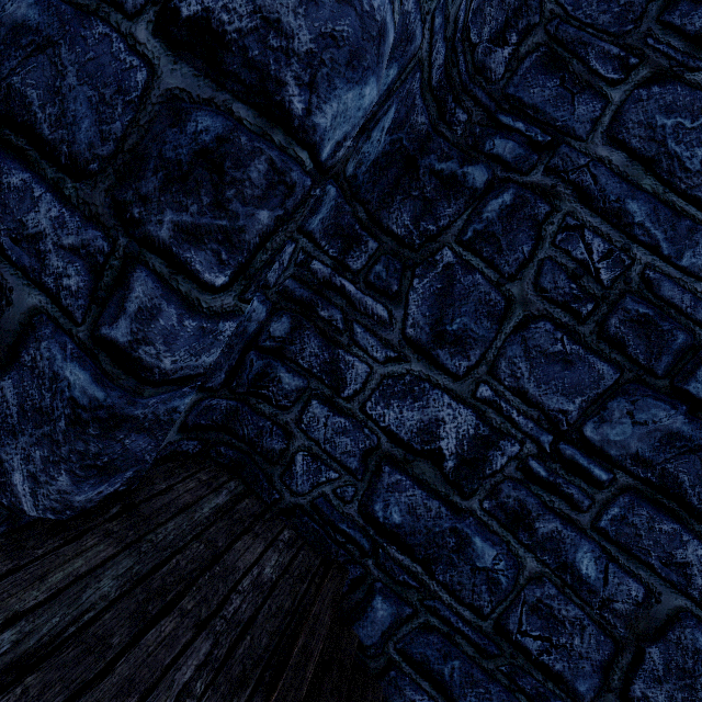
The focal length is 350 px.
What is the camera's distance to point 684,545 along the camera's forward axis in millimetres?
2357

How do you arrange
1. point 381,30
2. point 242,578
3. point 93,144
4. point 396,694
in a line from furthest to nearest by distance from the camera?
point 396,694
point 242,578
point 93,144
point 381,30

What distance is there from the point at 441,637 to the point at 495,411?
179 centimetres

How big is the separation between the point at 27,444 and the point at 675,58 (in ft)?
14.4

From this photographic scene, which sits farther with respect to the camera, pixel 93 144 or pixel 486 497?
pixel 486 497

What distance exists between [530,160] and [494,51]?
818mm

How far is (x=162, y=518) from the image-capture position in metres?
2.13

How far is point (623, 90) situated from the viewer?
2.45 m

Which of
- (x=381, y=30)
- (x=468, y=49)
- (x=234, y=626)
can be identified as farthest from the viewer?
(x=468, y=49)

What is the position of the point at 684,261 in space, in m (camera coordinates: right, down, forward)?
(2.25, -0.60, 2.36)

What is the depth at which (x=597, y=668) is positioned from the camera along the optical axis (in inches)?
97.1

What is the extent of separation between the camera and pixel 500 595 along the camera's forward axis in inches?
103

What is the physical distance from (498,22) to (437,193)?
1155mm

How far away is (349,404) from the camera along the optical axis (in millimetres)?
2859

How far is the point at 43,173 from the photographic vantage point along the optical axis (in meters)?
1.49

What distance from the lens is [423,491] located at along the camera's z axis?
273 cm

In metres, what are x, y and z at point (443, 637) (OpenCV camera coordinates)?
(0.71, 2.20, 2.69)

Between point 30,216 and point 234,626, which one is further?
point 234,626

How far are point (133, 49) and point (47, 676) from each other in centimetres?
241

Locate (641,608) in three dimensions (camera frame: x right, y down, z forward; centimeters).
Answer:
(199, 177, 241)

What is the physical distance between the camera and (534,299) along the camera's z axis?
2.56m

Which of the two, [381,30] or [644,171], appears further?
[644,171]

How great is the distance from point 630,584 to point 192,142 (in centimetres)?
366
